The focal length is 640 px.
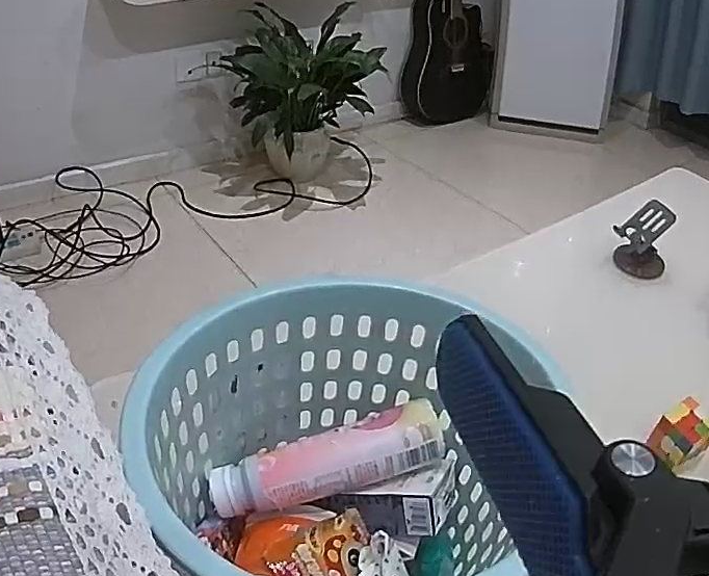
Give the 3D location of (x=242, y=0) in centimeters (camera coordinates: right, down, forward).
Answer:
(-32.6, -88.5, 181.7)

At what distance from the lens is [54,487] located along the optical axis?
22.0 centimetres

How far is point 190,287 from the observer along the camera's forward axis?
4.911 ft

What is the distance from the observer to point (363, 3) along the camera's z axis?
2.079m

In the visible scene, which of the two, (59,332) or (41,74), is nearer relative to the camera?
(59,332)

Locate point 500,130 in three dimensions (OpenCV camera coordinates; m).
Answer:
(0.586, -0.585, 2.416)

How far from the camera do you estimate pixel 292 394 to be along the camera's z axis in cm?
49.8

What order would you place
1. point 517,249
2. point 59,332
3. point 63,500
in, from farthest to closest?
1. point 59,332
2. point 517,249
3. point 63,500

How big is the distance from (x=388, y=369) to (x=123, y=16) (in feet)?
5.082

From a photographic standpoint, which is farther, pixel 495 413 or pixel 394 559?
pixel 394 559

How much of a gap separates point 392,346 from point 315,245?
123.7 cm

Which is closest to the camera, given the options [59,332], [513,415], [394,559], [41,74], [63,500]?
[513,415]

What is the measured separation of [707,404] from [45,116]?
173.7 centimetres

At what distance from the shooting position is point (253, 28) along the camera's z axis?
1.884m

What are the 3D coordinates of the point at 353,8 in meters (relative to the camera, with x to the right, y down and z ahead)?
(0.024, -0.952, 2.070)

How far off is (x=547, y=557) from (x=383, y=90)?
239.9cm

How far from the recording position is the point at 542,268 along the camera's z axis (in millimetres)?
947

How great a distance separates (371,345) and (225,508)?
0.161m

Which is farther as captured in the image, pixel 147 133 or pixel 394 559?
pixel 147 133

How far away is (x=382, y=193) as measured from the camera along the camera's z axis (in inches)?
77.02

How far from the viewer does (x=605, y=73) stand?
2.241 meters

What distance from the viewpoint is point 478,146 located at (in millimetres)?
2290

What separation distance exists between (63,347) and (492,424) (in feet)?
0.814
